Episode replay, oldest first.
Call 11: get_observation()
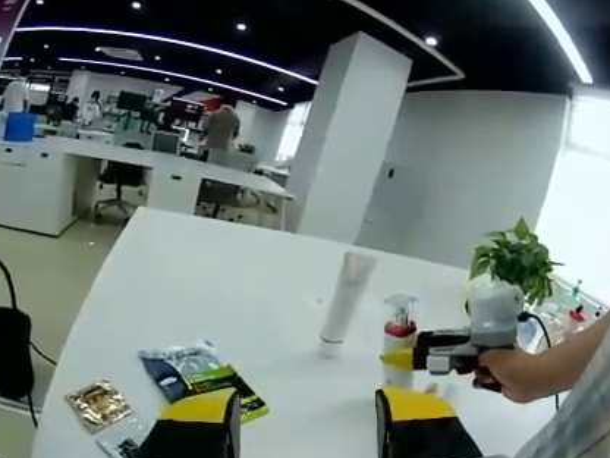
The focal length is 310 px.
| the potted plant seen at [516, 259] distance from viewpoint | 95.6 centimetres |
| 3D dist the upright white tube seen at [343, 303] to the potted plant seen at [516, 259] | 87.3 centimetres |
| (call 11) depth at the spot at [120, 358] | 32.8 centimetres |
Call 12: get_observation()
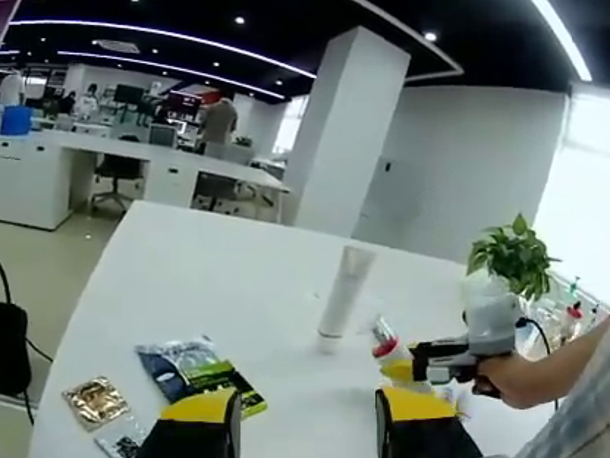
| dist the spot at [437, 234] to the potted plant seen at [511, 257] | 219.3 centimetres |
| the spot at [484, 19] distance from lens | 186.2 centimetres |
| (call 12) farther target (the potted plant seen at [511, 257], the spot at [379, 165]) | the spot at [379, 165] |
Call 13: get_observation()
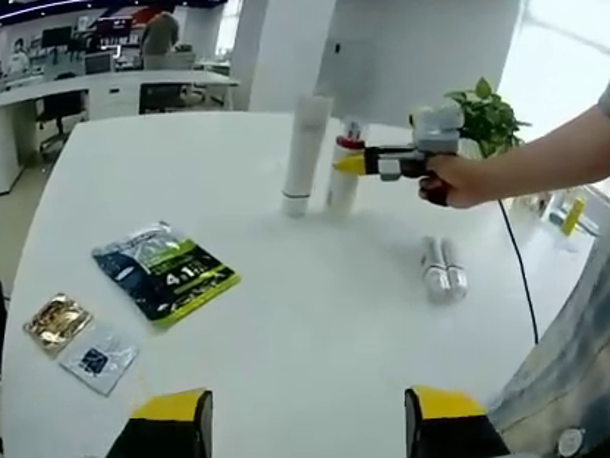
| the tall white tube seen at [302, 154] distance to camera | 43.5 centimetres |
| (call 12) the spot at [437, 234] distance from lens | 307.1 centimetres |
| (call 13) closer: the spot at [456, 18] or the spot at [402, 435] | the spot at [402, 435] |
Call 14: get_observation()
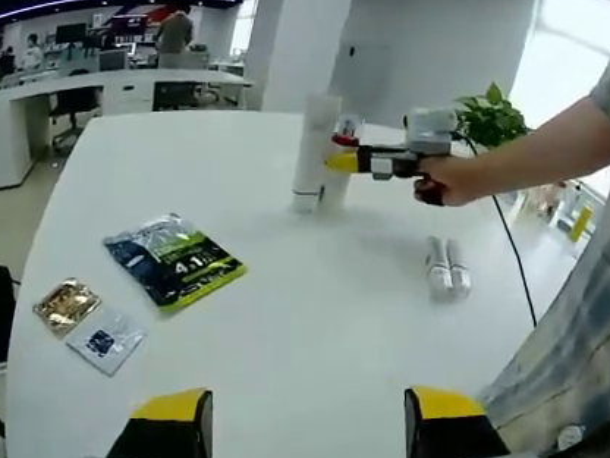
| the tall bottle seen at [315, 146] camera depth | 44.2 centimetres |
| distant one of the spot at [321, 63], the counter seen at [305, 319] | the spot at [321, 63] |
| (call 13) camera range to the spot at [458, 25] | 216.8 centimetres |
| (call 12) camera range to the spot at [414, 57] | 309.4 centimetres |
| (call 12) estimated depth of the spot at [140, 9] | 317.1 centimetres |
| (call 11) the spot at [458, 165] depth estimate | 299.8 centimetres |
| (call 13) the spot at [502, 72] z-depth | 199.7 centimetres |
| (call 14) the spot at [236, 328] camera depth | 27.2 centimetres |
